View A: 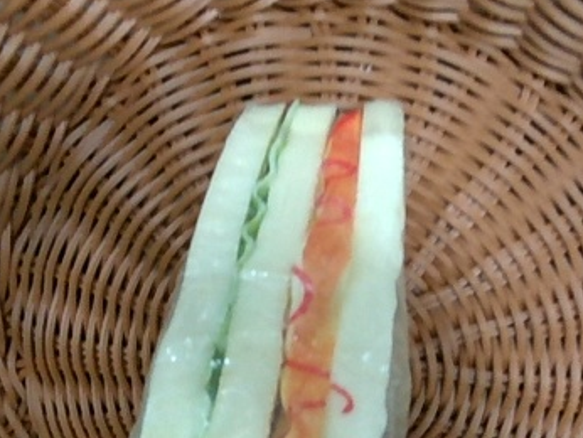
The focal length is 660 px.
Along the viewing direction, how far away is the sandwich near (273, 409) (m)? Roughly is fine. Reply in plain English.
Depth: 0.13 metres.

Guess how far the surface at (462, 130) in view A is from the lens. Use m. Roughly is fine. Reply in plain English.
Estimated at 0.20 metres.

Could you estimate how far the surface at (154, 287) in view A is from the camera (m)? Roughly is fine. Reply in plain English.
Its depth is about 0.22 metres.

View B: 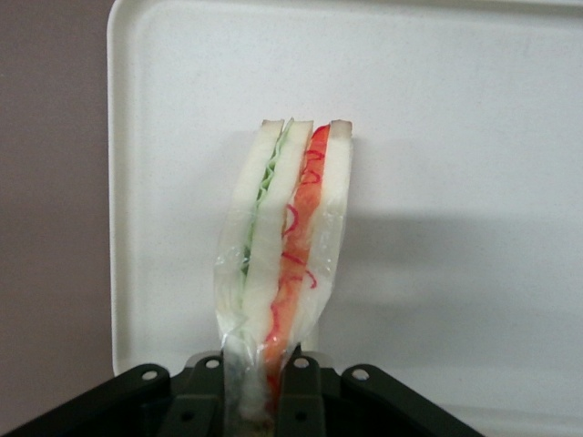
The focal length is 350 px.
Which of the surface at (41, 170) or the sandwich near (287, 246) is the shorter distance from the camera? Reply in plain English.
The sandwich near (287, 246) is the nearer one.

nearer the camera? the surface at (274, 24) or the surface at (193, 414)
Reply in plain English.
The surface at (193, 414) is nearer.

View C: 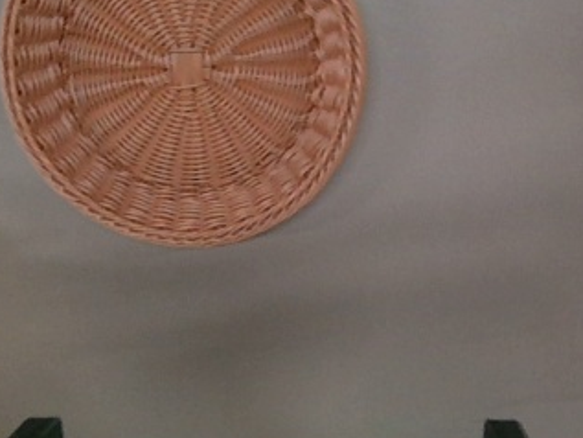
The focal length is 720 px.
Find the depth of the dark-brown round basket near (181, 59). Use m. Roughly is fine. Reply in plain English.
The dark-brown round basket near (181, 59) sits about 0.61 metres away.

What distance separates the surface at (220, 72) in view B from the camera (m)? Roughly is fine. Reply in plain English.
0.21 metres, roughly.

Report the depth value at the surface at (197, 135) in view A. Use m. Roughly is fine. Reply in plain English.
The depth is 0.21 metres.

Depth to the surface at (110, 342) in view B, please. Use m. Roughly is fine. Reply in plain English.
Depth: 0.24 metres.

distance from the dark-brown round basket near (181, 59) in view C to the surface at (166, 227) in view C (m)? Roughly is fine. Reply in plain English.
Straight line: 0.14 metres.

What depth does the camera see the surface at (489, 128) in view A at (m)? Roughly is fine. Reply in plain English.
Maybe 0.20 metres.

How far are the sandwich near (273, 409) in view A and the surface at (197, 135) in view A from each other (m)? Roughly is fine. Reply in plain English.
Around 0.11 metres.

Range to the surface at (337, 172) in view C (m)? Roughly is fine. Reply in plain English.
Roughly 0.65 metres.

